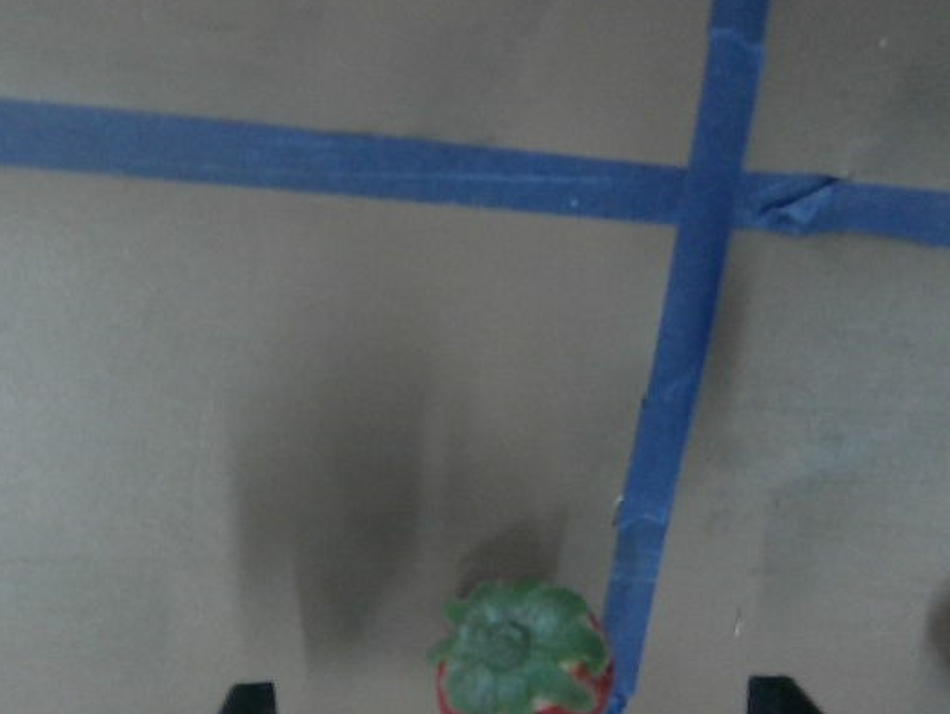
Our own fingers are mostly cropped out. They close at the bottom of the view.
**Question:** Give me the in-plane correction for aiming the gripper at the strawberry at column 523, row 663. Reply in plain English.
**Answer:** Move 0.2 cm right and 1.5 cm up to align with the strawberry at column 523, row 663.

